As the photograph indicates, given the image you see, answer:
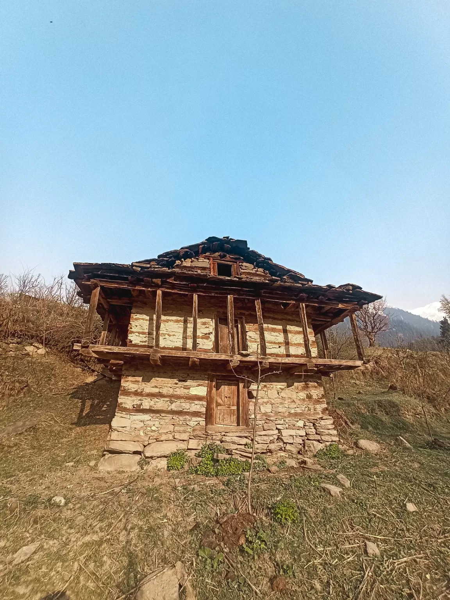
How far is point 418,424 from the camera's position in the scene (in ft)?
41.5

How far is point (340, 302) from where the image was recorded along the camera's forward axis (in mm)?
10641

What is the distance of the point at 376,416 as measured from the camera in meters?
12.9

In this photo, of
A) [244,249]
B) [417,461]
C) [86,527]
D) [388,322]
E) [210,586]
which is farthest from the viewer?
[388,322]

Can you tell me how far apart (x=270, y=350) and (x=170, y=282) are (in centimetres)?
483

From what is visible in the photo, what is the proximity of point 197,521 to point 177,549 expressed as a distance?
696 mm

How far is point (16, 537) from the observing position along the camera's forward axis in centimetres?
483

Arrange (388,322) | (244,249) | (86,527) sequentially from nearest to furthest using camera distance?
(86,527)
(244,249)
(388,322)

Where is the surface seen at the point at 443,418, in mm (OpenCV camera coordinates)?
(11909, 6482, 13641)

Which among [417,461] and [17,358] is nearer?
[417,461]

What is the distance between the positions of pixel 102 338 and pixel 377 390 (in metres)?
17.7

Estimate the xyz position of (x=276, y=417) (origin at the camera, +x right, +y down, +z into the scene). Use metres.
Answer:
(1.90, 4.31, 9.19)

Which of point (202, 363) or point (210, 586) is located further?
point (202, 363)

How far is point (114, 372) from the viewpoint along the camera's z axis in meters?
11.1

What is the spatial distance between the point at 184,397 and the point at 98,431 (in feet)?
14.1

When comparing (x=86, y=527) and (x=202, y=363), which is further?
(x=202, y=363)

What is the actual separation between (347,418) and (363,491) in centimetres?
594

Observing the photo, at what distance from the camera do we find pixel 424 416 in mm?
12789

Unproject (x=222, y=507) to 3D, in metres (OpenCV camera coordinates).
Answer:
(-0.07, 4.72, 5.69)

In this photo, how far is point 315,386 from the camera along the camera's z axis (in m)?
10.1

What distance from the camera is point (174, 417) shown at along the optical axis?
8539 millimetres

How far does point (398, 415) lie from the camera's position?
13078mm

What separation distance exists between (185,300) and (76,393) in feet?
25.8
